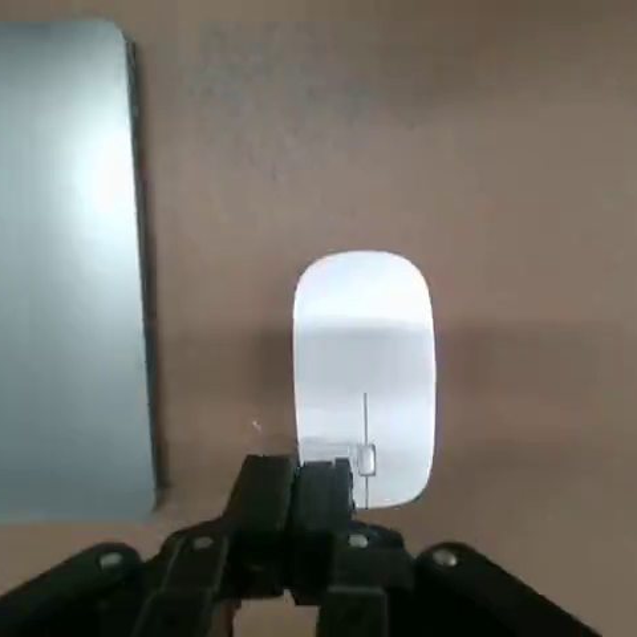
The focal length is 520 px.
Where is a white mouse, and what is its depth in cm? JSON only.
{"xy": [365, 348], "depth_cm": 21.3}
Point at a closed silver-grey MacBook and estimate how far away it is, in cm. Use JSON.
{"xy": [23, 266], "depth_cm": 21.6}
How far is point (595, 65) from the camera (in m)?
0.213
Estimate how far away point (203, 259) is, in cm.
22.3
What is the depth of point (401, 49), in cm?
21.3
